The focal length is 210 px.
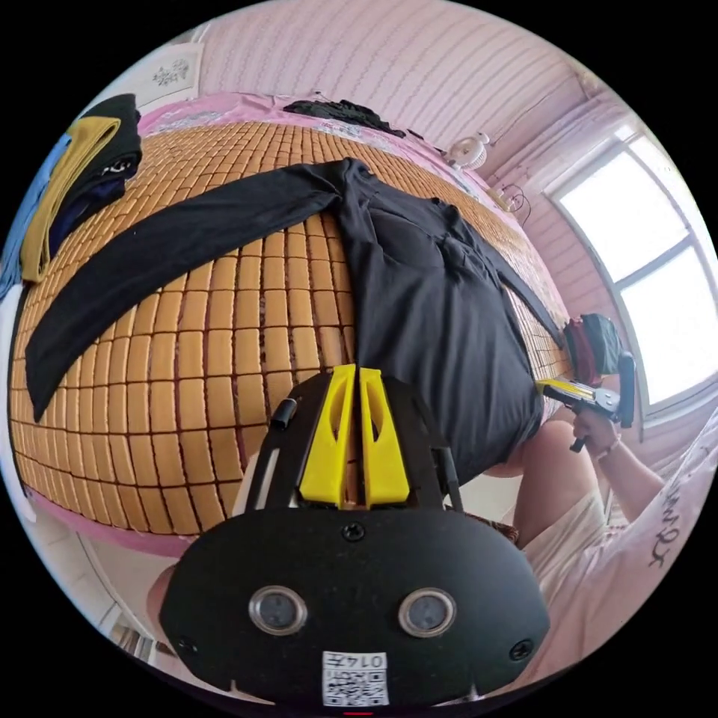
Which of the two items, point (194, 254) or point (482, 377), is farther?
point (482, 377)

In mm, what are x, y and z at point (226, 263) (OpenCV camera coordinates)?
(-164, -125, 208)

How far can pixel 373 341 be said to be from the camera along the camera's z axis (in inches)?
9.94

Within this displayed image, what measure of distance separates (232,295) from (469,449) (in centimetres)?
37.6

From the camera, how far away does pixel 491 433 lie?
307mm

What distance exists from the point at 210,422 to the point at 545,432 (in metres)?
0.78

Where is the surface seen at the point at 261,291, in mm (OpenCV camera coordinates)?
(-116, -87, 219)

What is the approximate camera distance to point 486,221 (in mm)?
744

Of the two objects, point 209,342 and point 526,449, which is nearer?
point 209,342

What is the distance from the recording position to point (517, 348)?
16.66 inches

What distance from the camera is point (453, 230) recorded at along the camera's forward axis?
49.7cm

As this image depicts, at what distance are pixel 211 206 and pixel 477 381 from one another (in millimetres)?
510

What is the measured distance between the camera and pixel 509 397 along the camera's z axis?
351 millimetres

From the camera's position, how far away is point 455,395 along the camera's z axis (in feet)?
0.94

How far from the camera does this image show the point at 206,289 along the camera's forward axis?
0.19m

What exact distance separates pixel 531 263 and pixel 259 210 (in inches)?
54.72

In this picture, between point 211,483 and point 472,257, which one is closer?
point 211,483

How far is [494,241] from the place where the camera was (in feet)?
2.20

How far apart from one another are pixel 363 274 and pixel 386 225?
142 mm

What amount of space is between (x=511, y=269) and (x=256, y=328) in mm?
847

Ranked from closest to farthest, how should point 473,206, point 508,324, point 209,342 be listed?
1. point 209,342
2. point 508,324
3. point 473,206

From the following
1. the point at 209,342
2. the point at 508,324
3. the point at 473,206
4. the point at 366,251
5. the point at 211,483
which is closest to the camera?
the point at 211,483

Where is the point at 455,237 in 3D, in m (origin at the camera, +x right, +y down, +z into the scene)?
(0.269, -0.366, 0.498)
